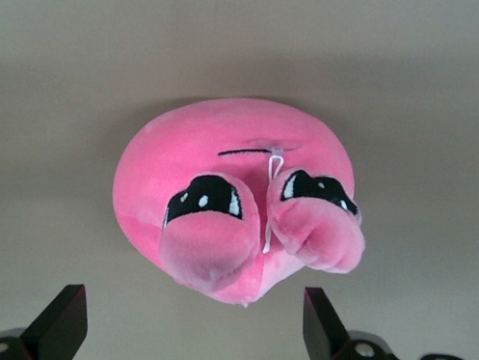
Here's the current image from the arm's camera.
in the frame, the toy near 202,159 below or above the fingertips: above
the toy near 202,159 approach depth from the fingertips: 7.0 cm
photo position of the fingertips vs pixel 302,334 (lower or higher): higher
